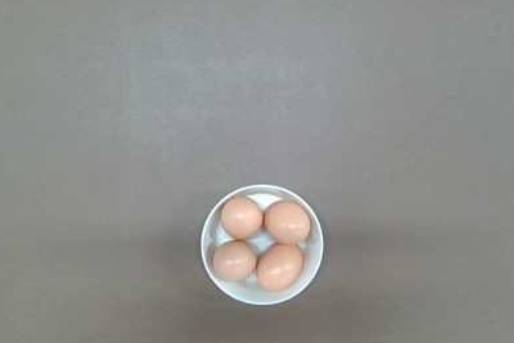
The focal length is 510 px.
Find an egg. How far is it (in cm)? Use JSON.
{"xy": [281, 264], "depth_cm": 50.2}
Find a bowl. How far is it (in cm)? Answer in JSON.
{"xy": [245, 290], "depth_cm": 51.3}
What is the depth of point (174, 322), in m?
0.560
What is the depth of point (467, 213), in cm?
54.1
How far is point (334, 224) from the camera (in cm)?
54.4
